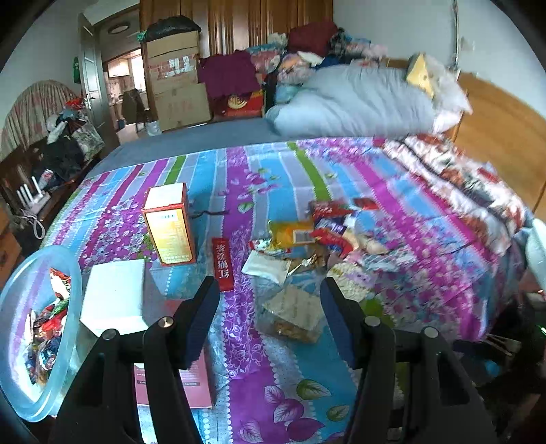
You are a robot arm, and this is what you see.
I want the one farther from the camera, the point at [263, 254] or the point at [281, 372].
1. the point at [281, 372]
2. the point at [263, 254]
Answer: 2
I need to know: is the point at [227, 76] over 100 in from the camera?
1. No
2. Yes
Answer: 1
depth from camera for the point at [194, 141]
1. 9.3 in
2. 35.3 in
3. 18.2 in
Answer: 2
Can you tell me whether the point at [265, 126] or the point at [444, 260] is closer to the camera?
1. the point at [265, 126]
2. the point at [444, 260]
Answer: 2
